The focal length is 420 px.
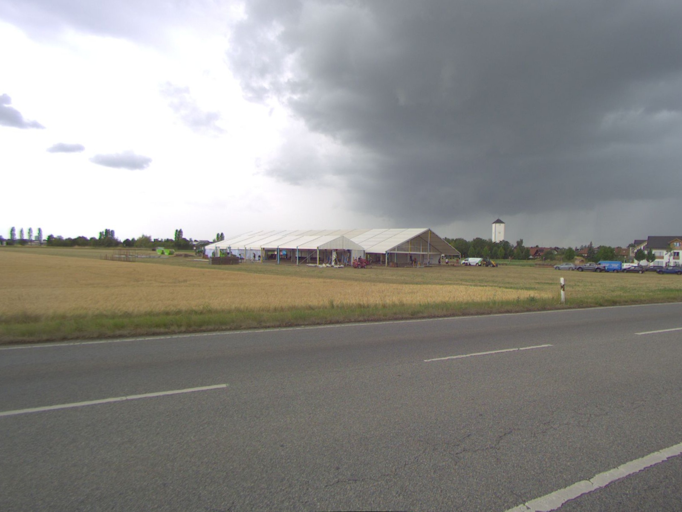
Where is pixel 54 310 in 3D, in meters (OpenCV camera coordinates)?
(-7.21, 1.33, 11.09)

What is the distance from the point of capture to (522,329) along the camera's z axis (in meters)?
9.01

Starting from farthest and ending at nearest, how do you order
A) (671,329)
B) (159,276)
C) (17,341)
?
(159,276) > (671,329) > (17,341)

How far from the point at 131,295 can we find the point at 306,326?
7.82m

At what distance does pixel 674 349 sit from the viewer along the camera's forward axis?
6.84 metres

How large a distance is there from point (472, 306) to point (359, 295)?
5.15m

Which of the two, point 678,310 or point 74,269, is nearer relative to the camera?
point 678,310

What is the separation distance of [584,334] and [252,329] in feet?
22.4

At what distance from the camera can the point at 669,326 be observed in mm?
9528

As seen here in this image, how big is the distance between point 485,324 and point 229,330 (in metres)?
5.69

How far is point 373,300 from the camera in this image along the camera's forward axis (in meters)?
15.1

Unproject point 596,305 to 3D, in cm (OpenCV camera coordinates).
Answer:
(893, 166, 1413)

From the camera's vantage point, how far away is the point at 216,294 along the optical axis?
1567 cm

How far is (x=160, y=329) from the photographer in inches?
343

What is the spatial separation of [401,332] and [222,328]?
3750 millimetres

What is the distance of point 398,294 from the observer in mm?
17887

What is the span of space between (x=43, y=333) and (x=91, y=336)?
77 cm

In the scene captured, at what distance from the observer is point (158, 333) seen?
8.35 m

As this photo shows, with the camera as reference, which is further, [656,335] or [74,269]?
[74,269]

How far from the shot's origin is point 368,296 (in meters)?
16.6

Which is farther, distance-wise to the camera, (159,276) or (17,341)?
(159,276)

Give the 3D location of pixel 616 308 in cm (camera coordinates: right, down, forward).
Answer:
(915, 166, 1333)

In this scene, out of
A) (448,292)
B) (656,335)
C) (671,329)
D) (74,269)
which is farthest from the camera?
(74,269)
